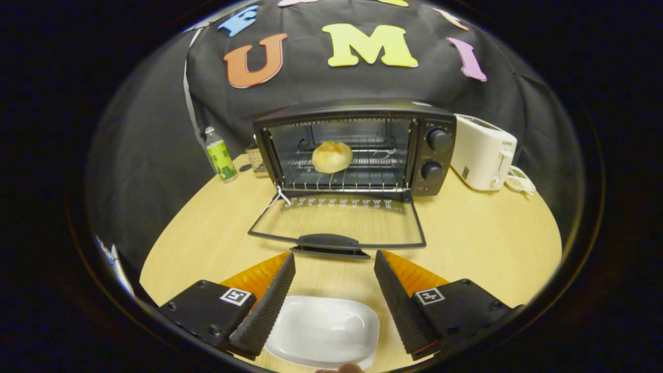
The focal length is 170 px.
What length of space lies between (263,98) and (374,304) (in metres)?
0.77

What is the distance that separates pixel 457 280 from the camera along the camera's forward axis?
0.16m

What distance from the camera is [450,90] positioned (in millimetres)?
423

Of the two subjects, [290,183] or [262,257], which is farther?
[290,183]

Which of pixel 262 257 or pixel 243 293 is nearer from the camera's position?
pixel 243 293

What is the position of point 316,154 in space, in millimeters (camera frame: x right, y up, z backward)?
(-33, 77, -283)

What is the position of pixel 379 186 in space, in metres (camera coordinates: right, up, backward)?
(0.079, 0.015, -0.297)

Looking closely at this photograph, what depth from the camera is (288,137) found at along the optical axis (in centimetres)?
33.5

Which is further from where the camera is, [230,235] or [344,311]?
[230,235]

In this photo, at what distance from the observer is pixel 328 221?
11.18 inches

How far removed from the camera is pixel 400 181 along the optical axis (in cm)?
29.8

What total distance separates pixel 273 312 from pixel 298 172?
13.11 inches

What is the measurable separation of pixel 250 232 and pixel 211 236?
0.15m

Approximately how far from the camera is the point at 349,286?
185 millimetres

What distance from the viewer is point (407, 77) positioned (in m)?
0.43

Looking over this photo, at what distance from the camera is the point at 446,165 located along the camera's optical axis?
0.23 m

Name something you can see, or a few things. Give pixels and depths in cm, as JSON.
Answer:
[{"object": "open toaster oven", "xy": [358, 150], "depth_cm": 42.3}]

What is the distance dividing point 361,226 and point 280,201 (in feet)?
0.59
